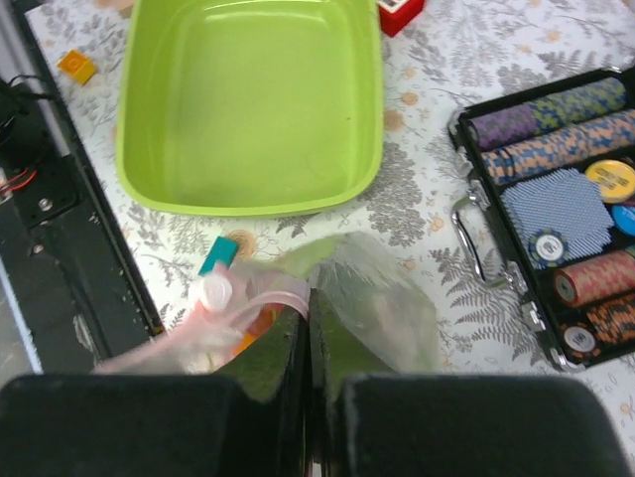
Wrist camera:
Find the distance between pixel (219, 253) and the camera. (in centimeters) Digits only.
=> 47.8
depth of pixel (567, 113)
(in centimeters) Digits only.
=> 47.5
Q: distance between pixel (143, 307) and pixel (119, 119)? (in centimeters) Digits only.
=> 20.5
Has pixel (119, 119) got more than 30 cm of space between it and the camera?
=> Yes.
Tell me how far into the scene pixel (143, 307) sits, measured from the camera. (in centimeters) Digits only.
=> 47.7
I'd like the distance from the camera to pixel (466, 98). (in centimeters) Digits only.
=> 53.4
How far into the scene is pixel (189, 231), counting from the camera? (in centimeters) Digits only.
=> 49.9
